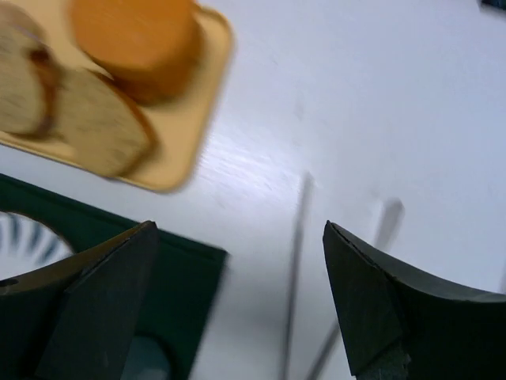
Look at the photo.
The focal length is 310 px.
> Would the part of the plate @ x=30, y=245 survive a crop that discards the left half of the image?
no
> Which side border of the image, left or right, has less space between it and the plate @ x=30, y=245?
left
